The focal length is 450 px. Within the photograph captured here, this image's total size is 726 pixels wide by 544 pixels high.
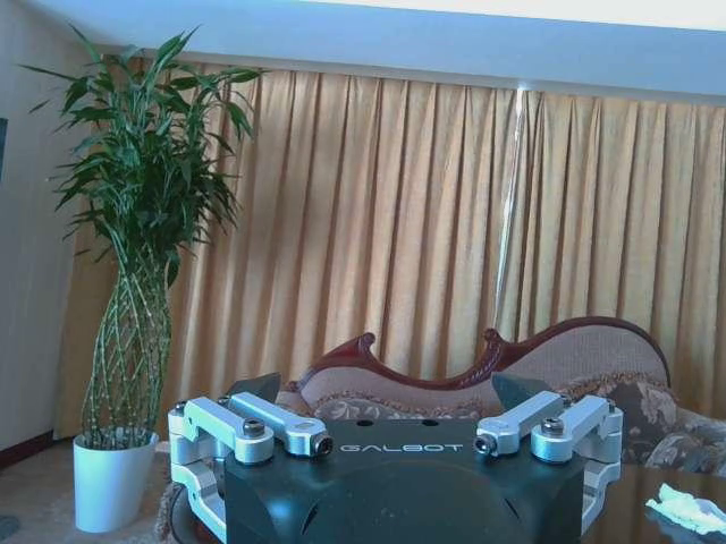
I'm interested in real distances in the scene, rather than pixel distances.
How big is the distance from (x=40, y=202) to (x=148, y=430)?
138.0 cm

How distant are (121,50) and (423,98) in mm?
1709

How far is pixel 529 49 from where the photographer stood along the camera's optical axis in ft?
6.791

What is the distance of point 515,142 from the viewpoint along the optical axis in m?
2.604

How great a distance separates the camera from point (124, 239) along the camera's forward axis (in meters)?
1.916

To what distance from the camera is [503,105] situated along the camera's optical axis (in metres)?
2.612

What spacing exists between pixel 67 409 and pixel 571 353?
2.779 m

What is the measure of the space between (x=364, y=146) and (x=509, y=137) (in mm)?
852

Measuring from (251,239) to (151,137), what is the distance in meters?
0.903

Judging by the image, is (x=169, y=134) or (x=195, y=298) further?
(x=195, y=298)

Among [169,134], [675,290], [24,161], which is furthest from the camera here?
[675,290]

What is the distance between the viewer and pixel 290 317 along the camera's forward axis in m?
2.646

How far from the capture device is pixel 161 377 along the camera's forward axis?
78.06 inches

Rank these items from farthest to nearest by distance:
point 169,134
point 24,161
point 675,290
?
point 675,290, point 24,161, point 169,134

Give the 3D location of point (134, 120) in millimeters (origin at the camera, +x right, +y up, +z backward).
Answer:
(-993, 678, -1918)

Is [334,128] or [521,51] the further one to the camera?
[334,128]

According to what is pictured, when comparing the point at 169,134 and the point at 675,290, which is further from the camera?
the point at 675,290

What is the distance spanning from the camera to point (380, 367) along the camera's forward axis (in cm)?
203.2

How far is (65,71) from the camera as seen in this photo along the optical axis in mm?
2382

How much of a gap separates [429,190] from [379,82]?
72.0 centimetres

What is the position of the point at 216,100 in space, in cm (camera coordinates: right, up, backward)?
(-88.3, 105.8, -265.4)

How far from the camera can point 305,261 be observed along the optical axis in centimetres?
264.0

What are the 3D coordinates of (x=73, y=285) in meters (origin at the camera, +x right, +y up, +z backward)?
(-1.720, -0.046, -2.623)
